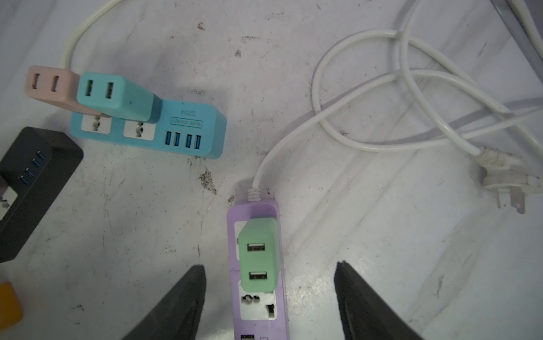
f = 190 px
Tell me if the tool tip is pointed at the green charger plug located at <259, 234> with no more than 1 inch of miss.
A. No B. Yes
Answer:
B.
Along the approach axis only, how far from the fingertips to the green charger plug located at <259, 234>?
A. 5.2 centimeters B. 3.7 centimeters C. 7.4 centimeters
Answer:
B.
